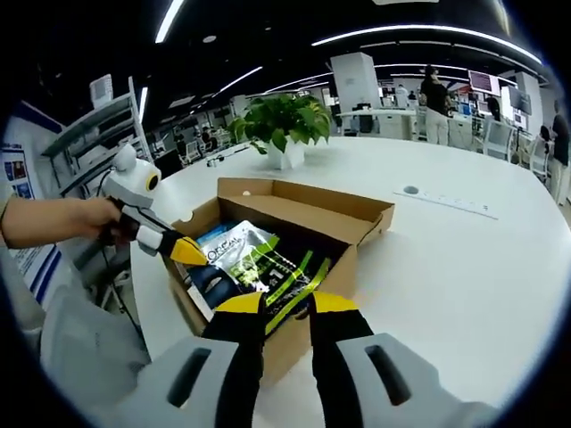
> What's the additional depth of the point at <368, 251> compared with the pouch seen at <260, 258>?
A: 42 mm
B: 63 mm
B
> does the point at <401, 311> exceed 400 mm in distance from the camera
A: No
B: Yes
A
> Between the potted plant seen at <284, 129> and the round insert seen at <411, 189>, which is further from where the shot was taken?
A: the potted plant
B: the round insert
A
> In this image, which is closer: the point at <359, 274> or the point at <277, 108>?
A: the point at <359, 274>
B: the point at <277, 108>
A
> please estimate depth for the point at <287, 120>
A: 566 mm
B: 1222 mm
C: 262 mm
A
